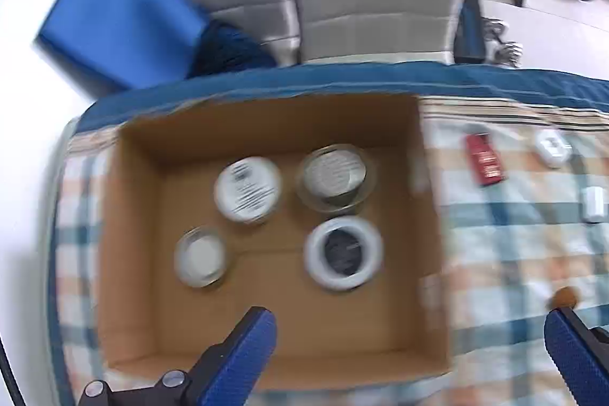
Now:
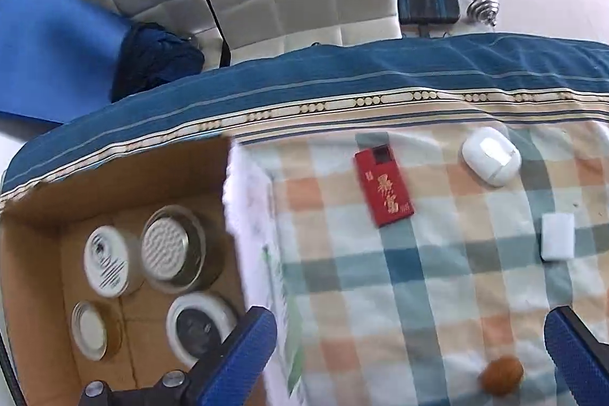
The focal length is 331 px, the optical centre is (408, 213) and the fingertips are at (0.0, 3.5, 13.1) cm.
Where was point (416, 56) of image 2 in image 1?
[499, 78]
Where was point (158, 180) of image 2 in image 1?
[330, 124]
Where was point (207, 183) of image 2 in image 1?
[368, 137]
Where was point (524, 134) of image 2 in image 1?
[569, 137]
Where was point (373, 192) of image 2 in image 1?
[478, 163]
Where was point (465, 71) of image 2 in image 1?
[531, 92]
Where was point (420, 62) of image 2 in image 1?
[501, 82]
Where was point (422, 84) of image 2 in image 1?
[506, 97]
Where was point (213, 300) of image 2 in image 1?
[365, 224]
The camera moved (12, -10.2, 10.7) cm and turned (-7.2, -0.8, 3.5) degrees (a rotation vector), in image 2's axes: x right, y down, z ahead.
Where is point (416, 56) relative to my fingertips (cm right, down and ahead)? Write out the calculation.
Same point in image 1: (499, 78)
Lens distortion: too large to triangulate
Depth ~ 30.8 cm
Right of the camera ~ 0.8 cm
Down from the camera ~ -15.9 cm
Offset = (right, down, depth) - fingertips = (0.8, -15.9, 30.8) - (0.0, 3.5, 13.1) = (0.8, -19.4, 17.7) cm
Would closing now pinch that exact spot? no
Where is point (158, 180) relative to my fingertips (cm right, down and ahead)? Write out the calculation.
Same point in image 1: (330, 124)
Lens distortion: too large to triangulate
Depth ~ 21.2 cm
Right of the camera ~ -20.4 cm
Down from the camera ~ -2.7 cm
Offset = (right, down, depth) - fingertips = (-20.4, -2.7, 21.2) - (0.0, 3.5, 13.1) = (-20.4, -6.2, 8.1) cm
Would closing now pinch that exact spot? no
